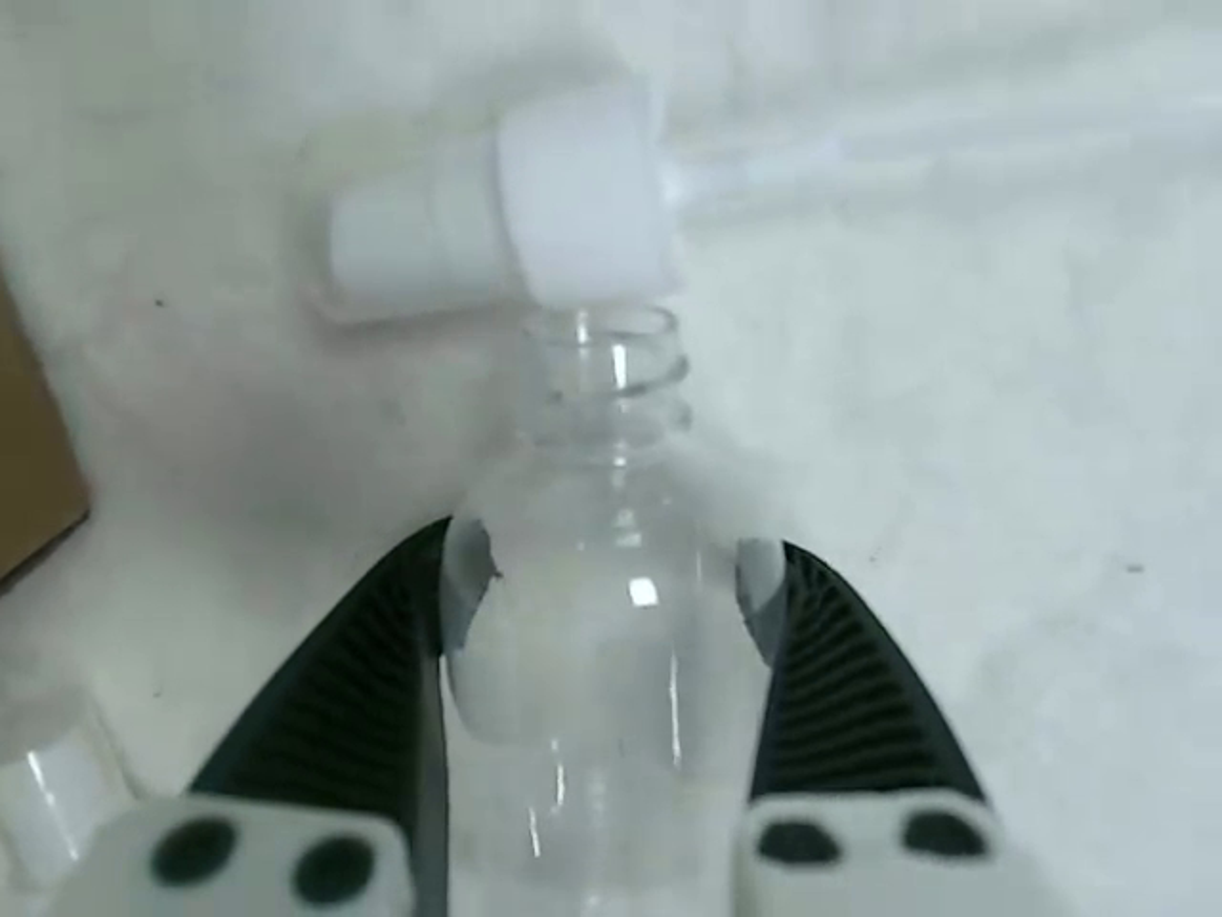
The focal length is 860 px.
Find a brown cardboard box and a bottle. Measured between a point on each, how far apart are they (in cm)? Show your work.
Brown cardboard box: at (44, 497), depth ≈ 12.3 cm
Bottle: at (613, 581), depth ≈ 12.4 cm
Offset across the image ≈ 8.2 cm
Depth offset = 12.4 - 12.3 = 0.1 cm
Distance = √(offset across the image² + depth offset²) = √(8.2² + 0.1²) = 8.2 cm
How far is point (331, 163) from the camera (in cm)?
11.2
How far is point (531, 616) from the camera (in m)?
0.125
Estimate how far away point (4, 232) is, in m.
0.117
